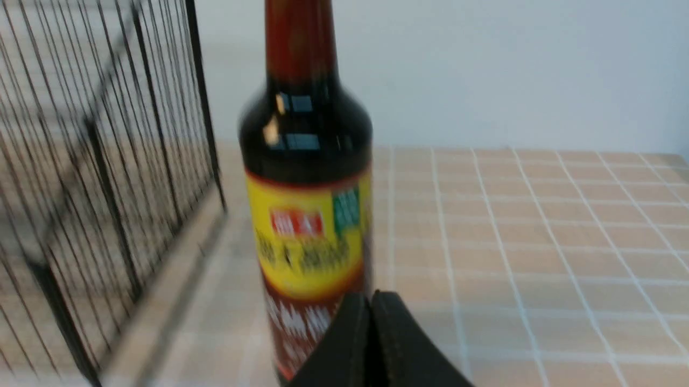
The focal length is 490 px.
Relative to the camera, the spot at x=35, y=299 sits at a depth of 38.5 cm.
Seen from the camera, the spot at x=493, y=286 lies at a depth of 39.0 cm.
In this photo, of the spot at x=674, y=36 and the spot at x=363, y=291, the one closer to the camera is the spot at x=363, y=291.
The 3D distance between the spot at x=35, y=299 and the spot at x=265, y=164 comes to 29.1 cm.
